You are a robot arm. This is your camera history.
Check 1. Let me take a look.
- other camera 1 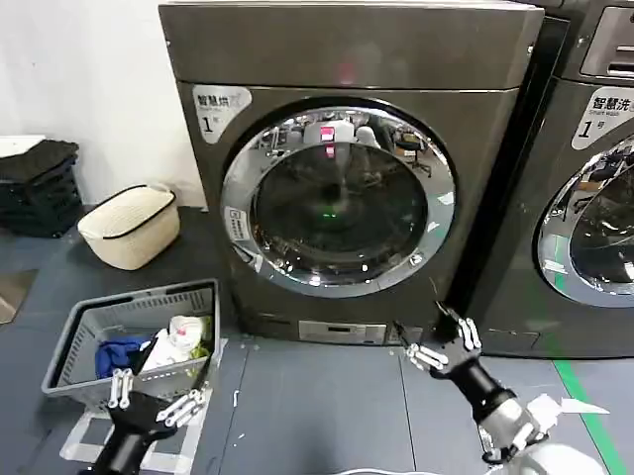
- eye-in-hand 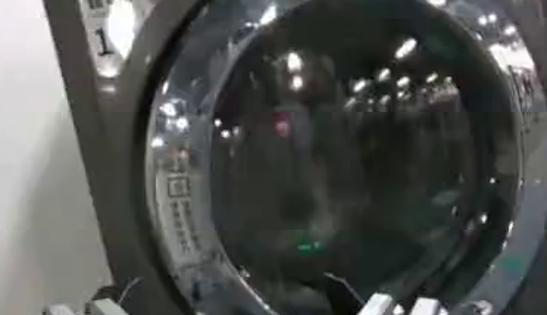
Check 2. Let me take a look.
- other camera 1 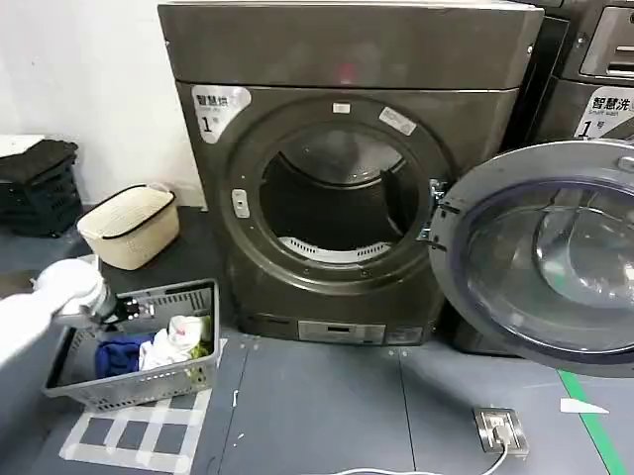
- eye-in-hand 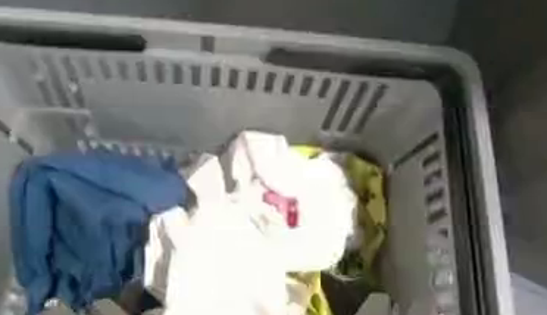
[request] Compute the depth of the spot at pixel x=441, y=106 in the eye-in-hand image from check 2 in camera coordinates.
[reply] The range from the camera to the spot at pixel x=441, y=106 in the eye-in-hand image from check 2 is 17.0 inches.
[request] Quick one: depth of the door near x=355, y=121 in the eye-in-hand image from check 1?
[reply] The camera is separated from the door near x=355, y=121 in the eye-in-hand image from check 1 by 25.9 inches.
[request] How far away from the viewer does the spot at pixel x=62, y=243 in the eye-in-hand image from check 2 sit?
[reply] The depth of the spot at pixel x=62, y=243 in the eye-in-hand image from check 2 is 19.1 inches.
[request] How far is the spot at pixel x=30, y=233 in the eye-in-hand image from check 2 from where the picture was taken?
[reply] The spot at pixel x=30, y=233 in the eye-in-hand image from check 2 is at a depth of 18.7 inches.
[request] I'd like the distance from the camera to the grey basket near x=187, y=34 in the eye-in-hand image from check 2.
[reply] In camera coordinates, the grey basket near x=187, y=34 in the eye-in-hand image from check 2 has a depth of 15.7 inches.
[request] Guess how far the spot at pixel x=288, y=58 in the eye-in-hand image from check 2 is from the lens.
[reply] Relative to the camera, the spot at pixel x=288, y=58 in the eye-in-hand image from check 2 sits at a depth of 16.5 inches.
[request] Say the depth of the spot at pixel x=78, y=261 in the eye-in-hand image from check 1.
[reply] Measured from the camera, the spot at pixel x=78, y=261 in the eye-in-hand image from check 1 is 49.7 inches away.
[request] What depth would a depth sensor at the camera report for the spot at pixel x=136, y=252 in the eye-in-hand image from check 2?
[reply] Seen from the camera, the spot at pixel x=136, y=252 in the eye-in-hand image from check 2 lies at a depth of 18.8 inches.
